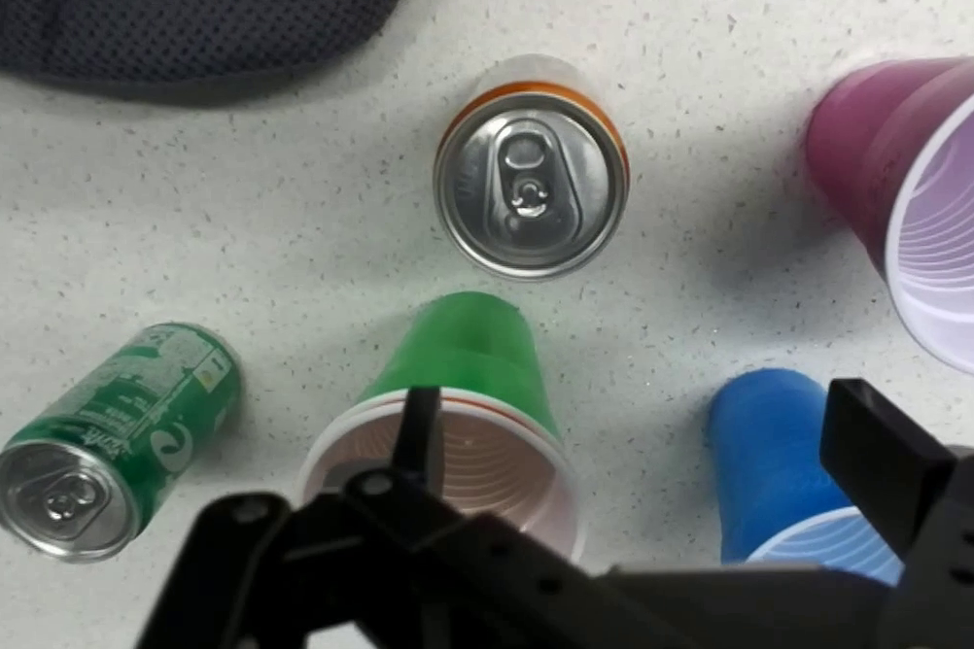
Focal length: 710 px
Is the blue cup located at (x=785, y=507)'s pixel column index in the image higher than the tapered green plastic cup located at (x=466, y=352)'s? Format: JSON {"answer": "yes"}
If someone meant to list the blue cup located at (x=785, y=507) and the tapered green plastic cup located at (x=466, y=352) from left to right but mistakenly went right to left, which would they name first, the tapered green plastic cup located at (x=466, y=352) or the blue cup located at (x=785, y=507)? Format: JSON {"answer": "the blue cup"}
